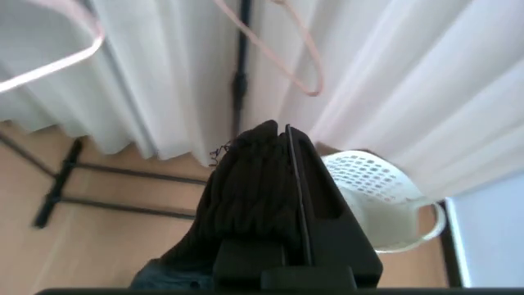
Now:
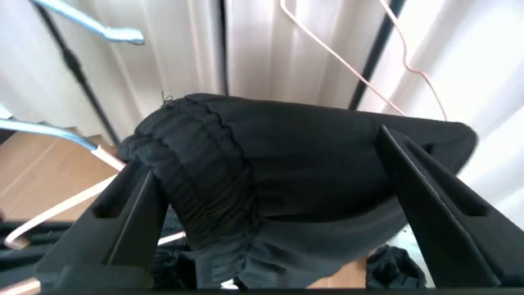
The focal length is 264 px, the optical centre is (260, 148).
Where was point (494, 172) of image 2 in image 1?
[412, 112]
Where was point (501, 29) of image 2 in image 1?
out of view
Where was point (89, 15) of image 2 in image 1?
out of view
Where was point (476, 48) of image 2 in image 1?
out of view
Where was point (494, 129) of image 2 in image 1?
[410, 66]
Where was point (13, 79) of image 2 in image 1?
out of view
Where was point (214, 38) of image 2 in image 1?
out of view
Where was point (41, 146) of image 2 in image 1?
out of view
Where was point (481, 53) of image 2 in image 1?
out of view
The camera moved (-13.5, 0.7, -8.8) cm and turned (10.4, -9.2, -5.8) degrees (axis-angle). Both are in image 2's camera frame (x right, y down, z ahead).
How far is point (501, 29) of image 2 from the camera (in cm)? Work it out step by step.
In image 1: out of view, so can't triangulate
Depth ≈ 49.6 cm
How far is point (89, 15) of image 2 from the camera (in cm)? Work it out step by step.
In image 1: out of view, so can't triangulate
Depth ≈ 80.1 cm
